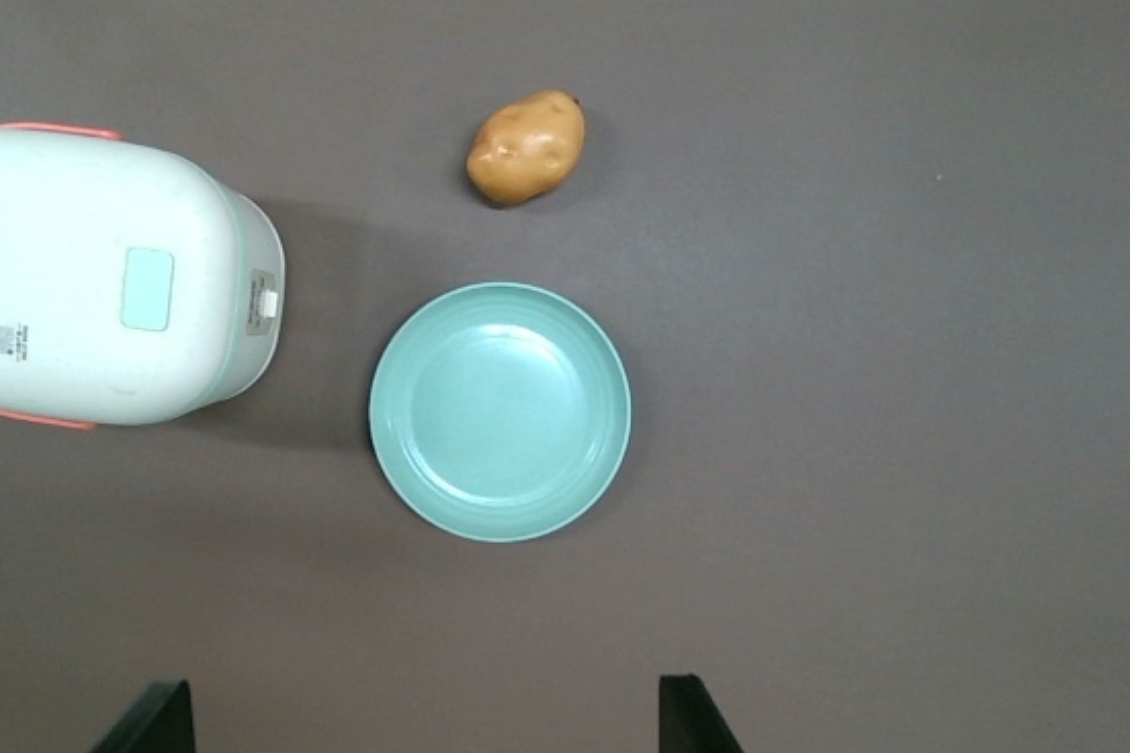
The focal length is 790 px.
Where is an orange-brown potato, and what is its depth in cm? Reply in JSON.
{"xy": [527, 148], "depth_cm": 55.2}
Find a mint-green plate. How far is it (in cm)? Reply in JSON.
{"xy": [500, 393], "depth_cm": 61.6}
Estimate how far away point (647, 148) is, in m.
0.603
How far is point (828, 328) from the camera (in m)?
0.614
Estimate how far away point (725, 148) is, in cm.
60.2
